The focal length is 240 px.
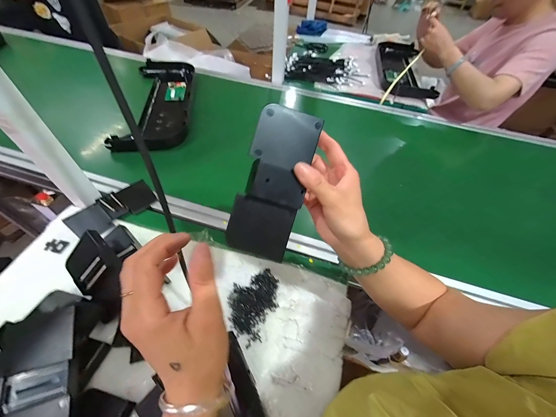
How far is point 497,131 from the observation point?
80.9 centimetres

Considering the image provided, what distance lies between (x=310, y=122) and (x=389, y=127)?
0.761m

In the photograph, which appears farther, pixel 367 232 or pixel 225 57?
pixel 225 57

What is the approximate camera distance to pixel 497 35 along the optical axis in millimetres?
958

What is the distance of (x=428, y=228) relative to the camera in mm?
928

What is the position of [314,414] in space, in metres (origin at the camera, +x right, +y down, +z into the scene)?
(0.051, 0.282, 0.326)

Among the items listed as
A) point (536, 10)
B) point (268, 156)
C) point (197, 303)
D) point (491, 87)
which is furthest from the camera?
point (536, 10)

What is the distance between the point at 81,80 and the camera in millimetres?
1245

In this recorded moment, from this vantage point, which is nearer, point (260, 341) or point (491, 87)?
point (260, 341)

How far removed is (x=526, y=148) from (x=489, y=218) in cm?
25.7

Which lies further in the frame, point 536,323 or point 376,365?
point 376,365

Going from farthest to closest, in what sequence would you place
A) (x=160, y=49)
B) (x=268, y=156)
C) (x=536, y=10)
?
(x=160, y=49) > (x=536, y=10) > (x=268, y=156)

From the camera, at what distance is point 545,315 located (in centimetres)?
18.4

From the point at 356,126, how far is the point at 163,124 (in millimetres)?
692

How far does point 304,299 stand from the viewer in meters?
0.420

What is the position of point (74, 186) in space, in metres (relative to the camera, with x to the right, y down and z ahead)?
(-0.396, -0.042, 0.459)

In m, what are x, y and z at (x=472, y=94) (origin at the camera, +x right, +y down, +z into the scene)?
(0.632, -0.370, 0.778)

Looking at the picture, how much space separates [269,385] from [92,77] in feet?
5.389

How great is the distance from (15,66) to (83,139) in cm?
39.4

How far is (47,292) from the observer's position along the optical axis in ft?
1.298

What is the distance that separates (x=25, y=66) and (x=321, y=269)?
5.254 ft

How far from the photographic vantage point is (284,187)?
253mm

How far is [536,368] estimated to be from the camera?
6.75 inches
